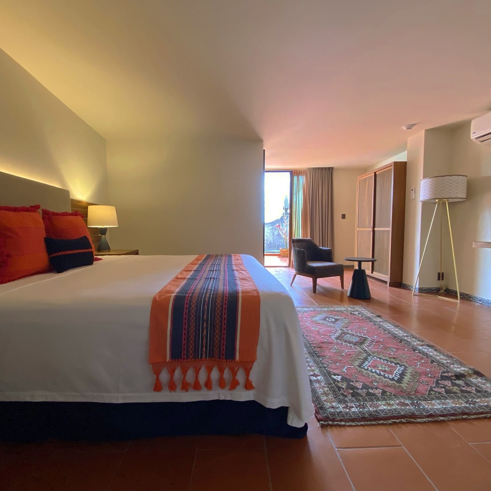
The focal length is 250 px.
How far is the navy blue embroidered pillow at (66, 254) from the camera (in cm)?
194.2
